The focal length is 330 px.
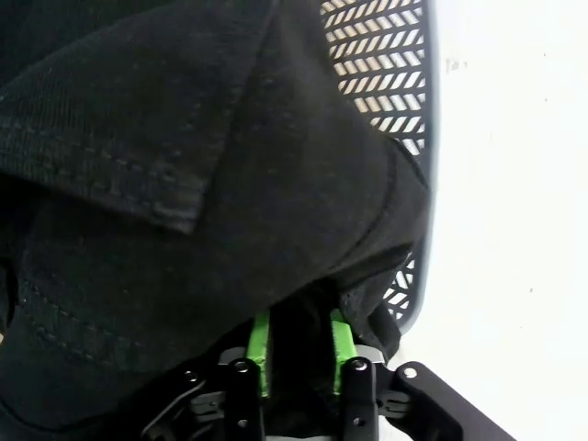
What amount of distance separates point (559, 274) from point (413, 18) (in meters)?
1.203

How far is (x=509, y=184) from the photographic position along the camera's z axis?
3.534 feet

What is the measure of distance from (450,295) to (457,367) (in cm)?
34.6

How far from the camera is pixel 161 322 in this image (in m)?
0.082

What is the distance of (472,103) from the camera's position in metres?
1.150

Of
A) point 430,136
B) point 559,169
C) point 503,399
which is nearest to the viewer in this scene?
point 430,136

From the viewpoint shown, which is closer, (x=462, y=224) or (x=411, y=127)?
(x=411, y=127)

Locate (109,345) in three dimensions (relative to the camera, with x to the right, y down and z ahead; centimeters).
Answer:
(-4.7, 3.2, 7.3)

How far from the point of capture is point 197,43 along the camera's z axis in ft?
0.220

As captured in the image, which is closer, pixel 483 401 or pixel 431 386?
pixel 431 386

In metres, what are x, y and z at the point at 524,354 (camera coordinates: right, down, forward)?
(0.942, 0.536, 1.044)

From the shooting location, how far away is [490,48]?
1034 mm

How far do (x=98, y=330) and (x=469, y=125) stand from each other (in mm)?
1407

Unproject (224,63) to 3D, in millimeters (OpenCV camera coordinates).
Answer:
(-16, -36, 69)

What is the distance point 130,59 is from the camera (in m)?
0.063

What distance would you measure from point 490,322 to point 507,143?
2.369 ft

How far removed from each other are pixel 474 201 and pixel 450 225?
5.97 inches

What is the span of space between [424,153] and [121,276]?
0.220 m

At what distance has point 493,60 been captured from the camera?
3.399 feet

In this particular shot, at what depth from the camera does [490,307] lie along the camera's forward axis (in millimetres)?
1172

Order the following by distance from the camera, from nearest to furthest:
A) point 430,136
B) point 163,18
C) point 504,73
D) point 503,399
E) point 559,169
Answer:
point 163,18 < point 430,136 < point 559,169 < point 504,73 < point 503,399

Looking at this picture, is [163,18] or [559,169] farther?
[559,169]

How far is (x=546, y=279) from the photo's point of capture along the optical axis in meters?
0.980
